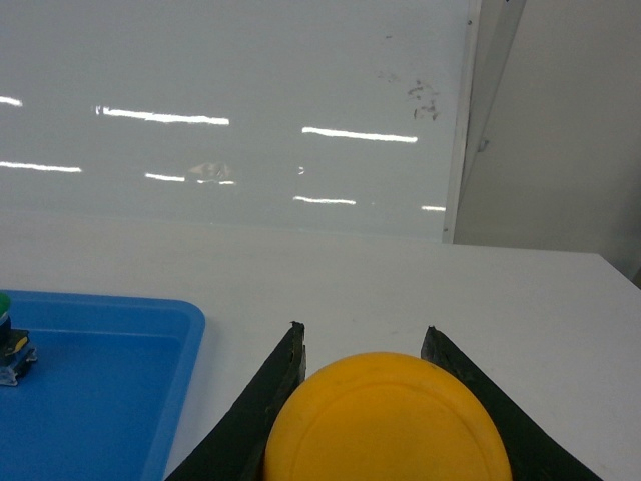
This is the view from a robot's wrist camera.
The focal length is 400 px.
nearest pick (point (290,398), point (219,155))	point (290,398)
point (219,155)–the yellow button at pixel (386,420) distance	56.5 cm
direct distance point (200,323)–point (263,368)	31.2 cm
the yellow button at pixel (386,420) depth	6.3 cm
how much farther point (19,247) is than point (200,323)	11.7 cm
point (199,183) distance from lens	58.4 cm
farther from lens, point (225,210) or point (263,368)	point (225,210)
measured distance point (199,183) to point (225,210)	5.3 cm
